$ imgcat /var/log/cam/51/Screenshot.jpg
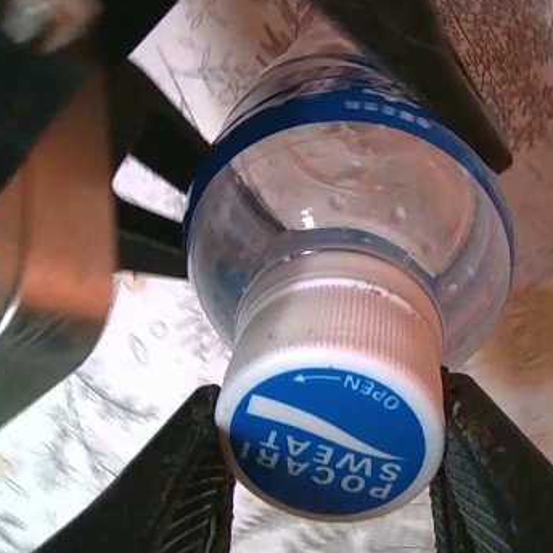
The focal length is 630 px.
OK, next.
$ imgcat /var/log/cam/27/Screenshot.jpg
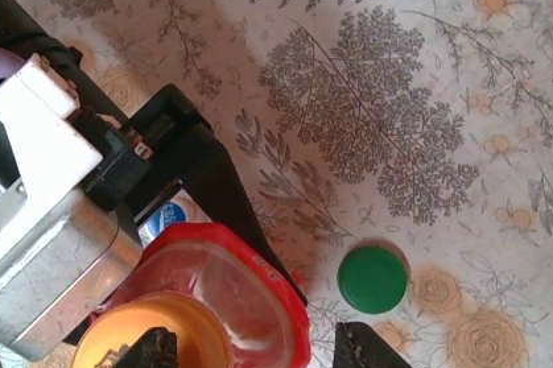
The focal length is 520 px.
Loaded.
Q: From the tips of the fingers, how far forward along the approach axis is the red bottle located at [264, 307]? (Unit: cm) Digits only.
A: 4.1
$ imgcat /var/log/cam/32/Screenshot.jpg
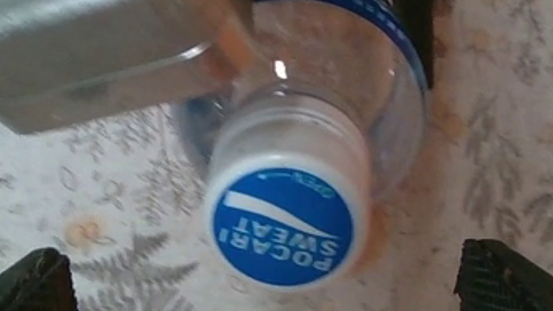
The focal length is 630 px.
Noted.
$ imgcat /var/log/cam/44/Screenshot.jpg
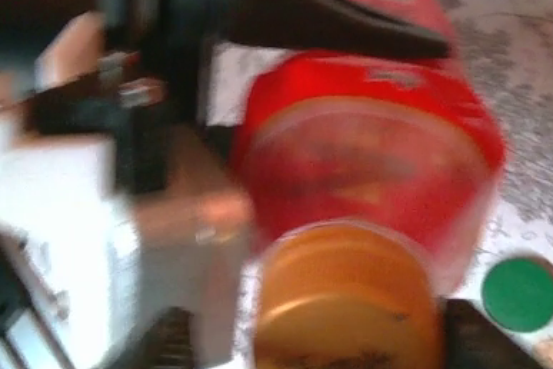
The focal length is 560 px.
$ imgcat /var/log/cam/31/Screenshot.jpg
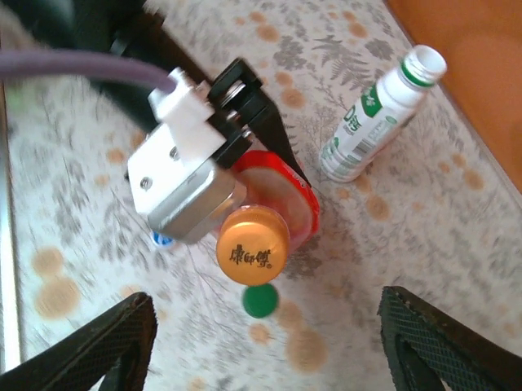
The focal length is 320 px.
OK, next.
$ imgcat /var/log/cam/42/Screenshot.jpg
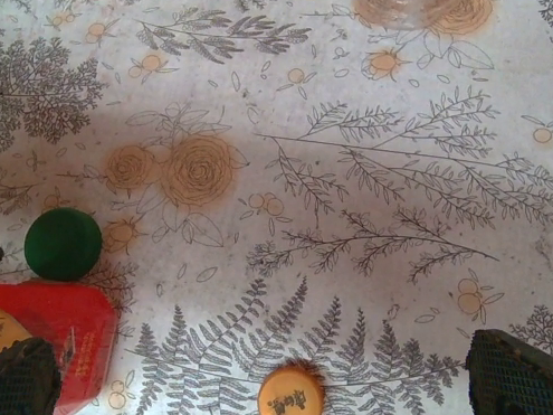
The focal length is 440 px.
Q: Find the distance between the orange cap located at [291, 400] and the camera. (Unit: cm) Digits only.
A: 19.3
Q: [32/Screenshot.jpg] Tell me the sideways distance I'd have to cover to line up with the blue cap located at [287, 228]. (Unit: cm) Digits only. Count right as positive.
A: 0.4
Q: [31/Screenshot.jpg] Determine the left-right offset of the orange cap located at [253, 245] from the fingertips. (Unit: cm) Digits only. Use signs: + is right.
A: -0.6
